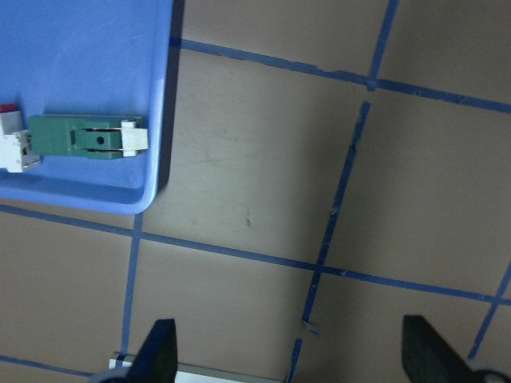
tool tip to the red cap, distance please
(in centimetres)
Around 42.7 centimetres
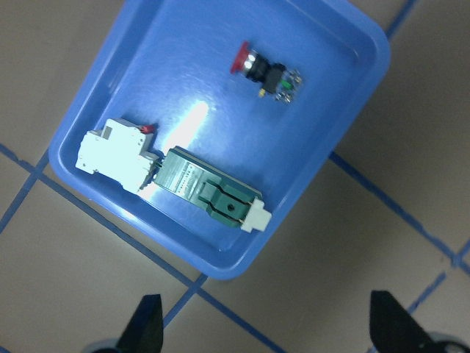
tool tip to the red cap seen at 237,66, distance please
(in centimetres)
Around 26.7 centimetres
